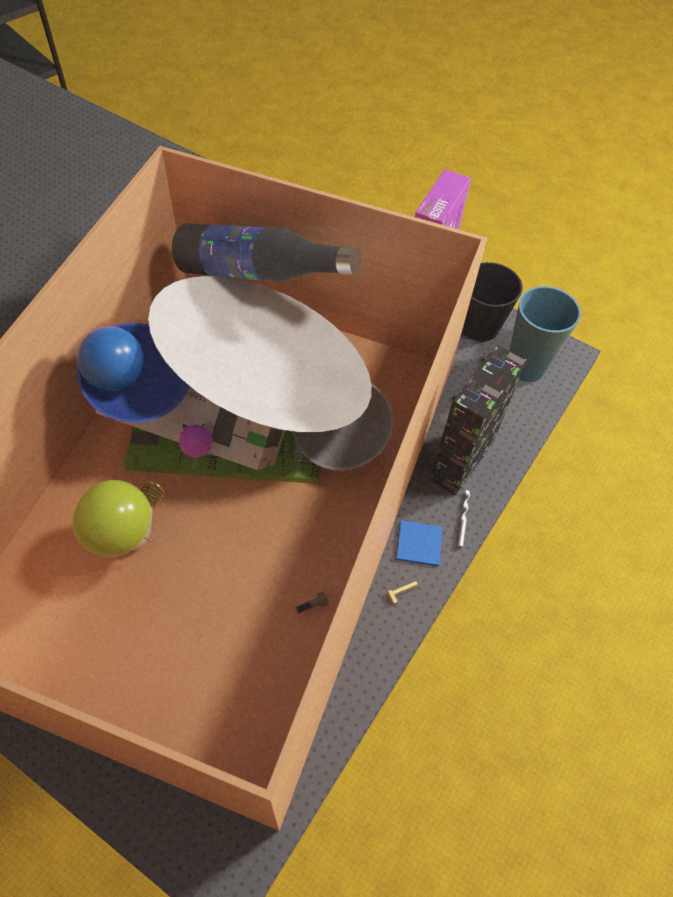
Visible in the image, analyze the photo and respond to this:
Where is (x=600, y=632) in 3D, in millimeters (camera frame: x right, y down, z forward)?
(558, 388, 1553)

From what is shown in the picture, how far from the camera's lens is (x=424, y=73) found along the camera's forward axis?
8.652 ft

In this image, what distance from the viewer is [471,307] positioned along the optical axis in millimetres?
961

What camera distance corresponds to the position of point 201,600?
79.8 centimetres

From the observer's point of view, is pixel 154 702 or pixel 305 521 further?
pixel 305 521

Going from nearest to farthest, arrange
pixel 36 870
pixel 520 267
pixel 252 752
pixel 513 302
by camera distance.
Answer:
pixel 252 752, pixel 513 302, pixel 36 870, pixel 520 267

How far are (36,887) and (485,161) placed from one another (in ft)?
7.406

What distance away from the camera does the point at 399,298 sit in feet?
3.022

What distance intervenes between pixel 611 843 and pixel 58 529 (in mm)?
1148

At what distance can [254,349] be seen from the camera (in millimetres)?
853

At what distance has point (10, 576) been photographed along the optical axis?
2.637 ft

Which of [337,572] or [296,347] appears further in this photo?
[296,347]

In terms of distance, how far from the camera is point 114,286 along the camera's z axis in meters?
0.863

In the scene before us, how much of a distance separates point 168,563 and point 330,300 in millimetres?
399

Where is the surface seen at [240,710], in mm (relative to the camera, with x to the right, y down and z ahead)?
(-96, 264, 738)

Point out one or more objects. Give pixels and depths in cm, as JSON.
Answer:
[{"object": "ball", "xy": [195, 441], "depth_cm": 78.2}, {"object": "hex key", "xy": [400, 590], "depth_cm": 80.9}]

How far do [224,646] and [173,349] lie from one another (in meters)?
0.316

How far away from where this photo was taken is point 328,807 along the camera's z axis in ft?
4.442
